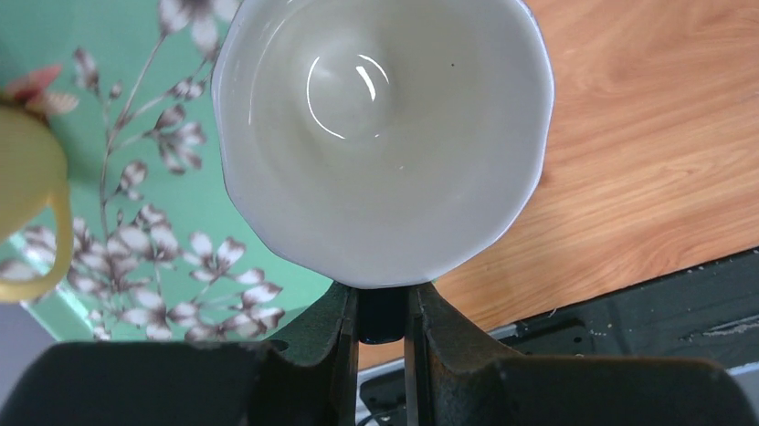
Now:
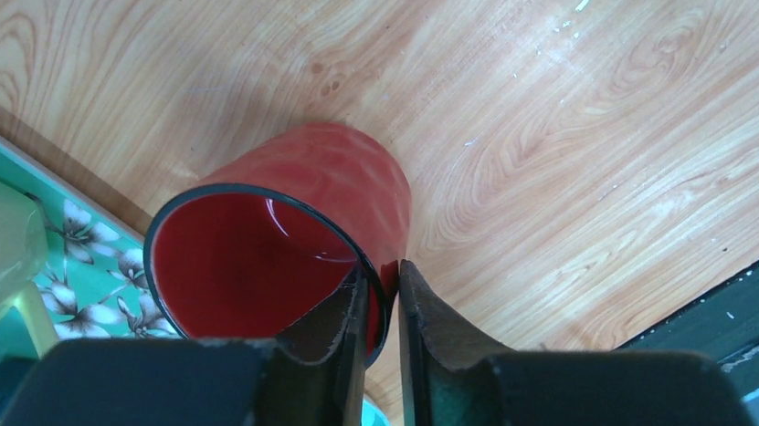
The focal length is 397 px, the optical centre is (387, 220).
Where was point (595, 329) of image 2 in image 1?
[657, 246]
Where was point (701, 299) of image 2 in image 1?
[755, 250]
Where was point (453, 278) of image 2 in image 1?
[577, 129]
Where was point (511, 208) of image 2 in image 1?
[667, 74]
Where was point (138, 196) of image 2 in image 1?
out of view
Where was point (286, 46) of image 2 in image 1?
out of view
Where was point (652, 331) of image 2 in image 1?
[700, 268]
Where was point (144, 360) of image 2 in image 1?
on the gripper
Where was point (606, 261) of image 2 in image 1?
[707, 172]
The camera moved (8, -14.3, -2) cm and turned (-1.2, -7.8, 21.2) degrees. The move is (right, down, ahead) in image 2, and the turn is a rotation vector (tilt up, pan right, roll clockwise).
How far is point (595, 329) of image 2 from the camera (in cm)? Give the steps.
Match in image 1: (657, 246)
Lens distortion: small
Without the rotation = (657, 246) rotated by (1.2, 7.8, -21.2) degrees = (732, 119)
Shift in y = 119 − 329 = -210 px
Pixels from centre = 119 − 220 = -101 px
Depth = (focal length × move down − pixels from centre × move ahead) / shift = (397 × (-14.3) − (-101) × (-2)) / (-210) = (-5677.1 − 202) / (-210) = -5879.1 / (-210) = 28.0 cm
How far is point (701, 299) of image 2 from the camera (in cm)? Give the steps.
Match in image 1: (755, 250)
Lens distortion: small
Without the rotation = (755, 250) rotated by (1.2, 7.8, -21.2) degrees = (852, 79)
Shift in y = 79 − 299 = -220 px
Pixels from centre = 79 − 220 = -141 px
Depth = (focal length × move down − pixels from centre × move ahead) / shift = (397 × (-14.3) − (-141) × (-2)) / (-220) = (-5677.1 − 282) / (-220) = -5959.1 / (-220) = 27.1 cm
